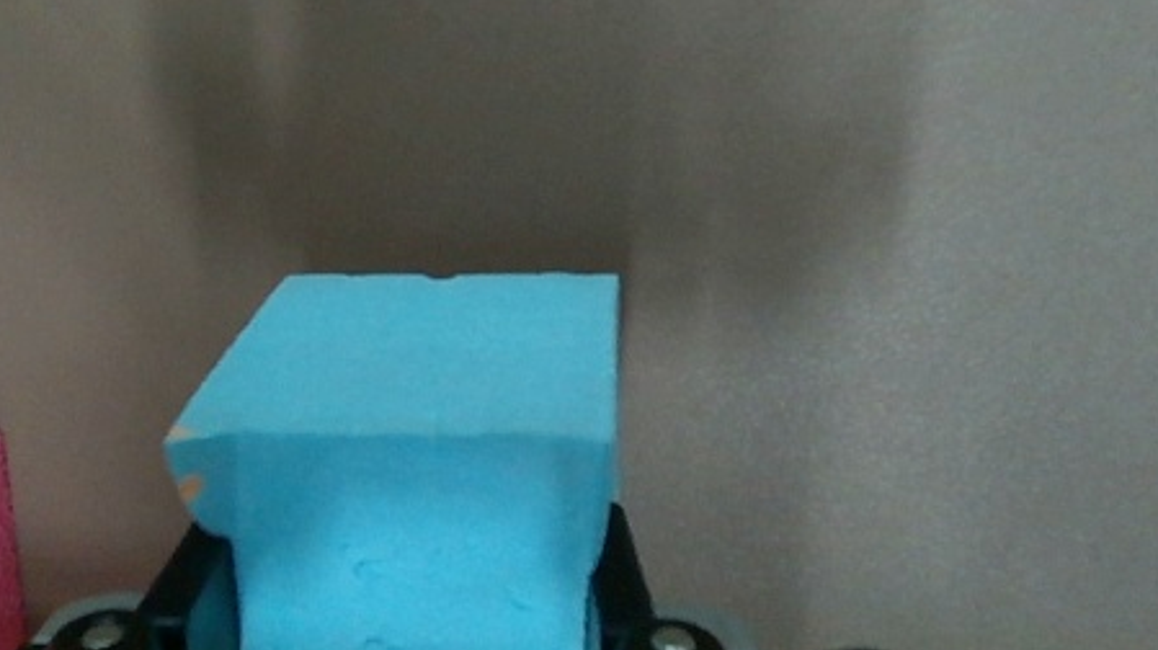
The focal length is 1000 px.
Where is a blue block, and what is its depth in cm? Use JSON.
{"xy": [398, 442], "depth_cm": 12.9}
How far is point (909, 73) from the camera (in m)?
0.170
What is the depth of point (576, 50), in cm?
18.5
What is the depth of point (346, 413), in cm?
13.4
